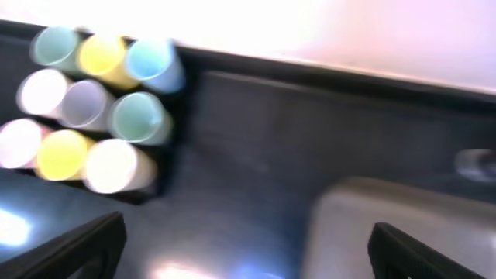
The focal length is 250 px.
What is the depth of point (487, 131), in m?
0.38
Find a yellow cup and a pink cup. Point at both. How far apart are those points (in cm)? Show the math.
Yellow cup: pixel (66, 146), depth ≈ 34.7 cm
Pink cup: pixel (23, 134), depth ≈ 35.4 cm
Offset across the image ≈ 6.7 cm
Depth offset = 35.4 - 34.7 = 0.7 cm
Straight-line distance = √(offset across the image² + depth offset²) = √(6.7² + 0.7²) = 6.7 cm
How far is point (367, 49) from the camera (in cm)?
35.0
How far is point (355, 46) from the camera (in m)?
0.35
